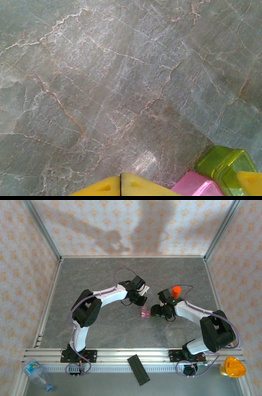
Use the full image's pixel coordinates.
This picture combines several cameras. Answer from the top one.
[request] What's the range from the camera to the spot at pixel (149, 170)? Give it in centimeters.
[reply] 13.6 centimeters.
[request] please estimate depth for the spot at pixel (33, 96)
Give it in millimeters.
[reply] 110 millimeters.
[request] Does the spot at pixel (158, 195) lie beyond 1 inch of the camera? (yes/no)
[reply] Yes.
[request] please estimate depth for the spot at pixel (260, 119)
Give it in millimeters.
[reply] 172 millimeters.
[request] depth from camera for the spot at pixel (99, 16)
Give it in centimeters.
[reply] 12.2 centimeters.
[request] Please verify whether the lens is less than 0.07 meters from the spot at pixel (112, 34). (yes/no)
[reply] No.
